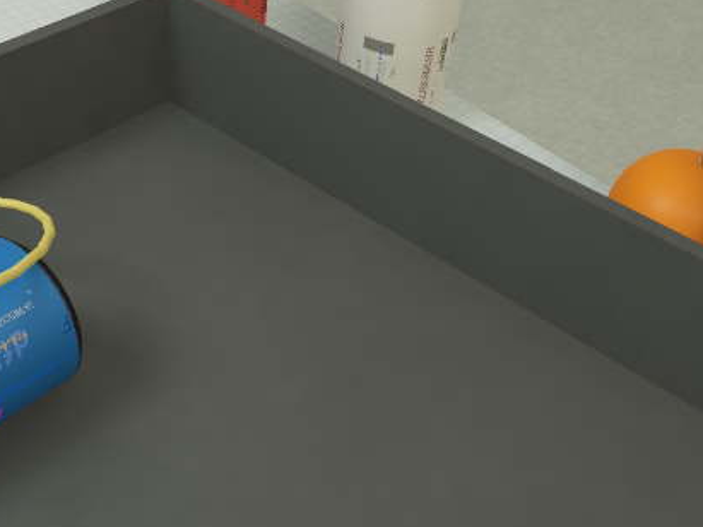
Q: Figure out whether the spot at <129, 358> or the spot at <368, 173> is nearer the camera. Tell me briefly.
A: Closer: the spot at <129, 358>
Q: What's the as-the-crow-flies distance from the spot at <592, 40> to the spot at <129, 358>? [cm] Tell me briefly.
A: ~181.9 centimetres
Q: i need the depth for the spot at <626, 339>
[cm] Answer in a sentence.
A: It's roughly 48.6 centimetres from the lens.
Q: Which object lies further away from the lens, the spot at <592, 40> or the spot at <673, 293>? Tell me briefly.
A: Looks like the spot at <592, 40>.
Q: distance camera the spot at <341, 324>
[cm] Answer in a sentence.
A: That's 49.2 centimetres.
